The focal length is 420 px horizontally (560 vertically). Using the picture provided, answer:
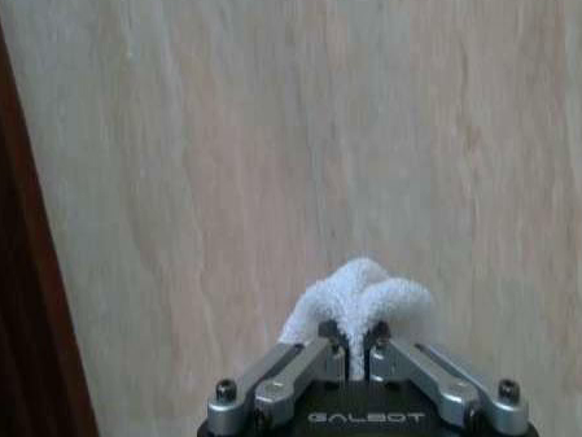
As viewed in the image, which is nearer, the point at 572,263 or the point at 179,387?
the point at 572,263

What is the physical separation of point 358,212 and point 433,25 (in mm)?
121

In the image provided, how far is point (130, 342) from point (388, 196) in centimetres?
24.6

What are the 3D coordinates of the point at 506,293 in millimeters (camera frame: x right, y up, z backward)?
(173, -45, -325)

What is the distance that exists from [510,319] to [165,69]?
314 mm

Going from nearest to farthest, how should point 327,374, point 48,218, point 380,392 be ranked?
point 380,392 < point 327,374 < point 48,218

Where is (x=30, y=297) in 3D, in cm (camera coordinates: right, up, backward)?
(-22.0, -5.0, -38.1)

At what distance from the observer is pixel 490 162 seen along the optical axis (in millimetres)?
310

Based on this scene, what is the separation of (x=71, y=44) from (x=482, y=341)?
0.376 meters

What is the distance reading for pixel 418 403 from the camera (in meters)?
0.135

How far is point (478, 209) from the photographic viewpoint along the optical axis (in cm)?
31.8

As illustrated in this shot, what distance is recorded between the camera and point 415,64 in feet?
1.009

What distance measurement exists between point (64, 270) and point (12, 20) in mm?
158

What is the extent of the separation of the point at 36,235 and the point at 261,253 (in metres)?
0.191

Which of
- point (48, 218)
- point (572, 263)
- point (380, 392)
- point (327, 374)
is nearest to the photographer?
point (380, 392)

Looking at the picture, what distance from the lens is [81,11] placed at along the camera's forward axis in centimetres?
34.1

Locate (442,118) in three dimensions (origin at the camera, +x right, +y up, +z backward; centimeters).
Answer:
(11.6, 5.8, -31.1)

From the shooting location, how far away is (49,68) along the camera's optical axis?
355 mm

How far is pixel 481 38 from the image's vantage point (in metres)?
0.295

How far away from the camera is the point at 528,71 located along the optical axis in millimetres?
293

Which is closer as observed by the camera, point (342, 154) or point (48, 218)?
point (342, 154)

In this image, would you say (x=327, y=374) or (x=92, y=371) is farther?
(x=92, y=371)

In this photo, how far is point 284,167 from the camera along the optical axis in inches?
13.35
